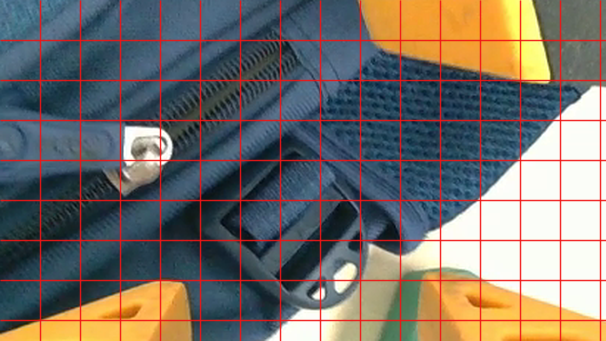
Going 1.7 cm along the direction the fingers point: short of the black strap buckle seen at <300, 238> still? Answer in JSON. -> {"estimate": true}
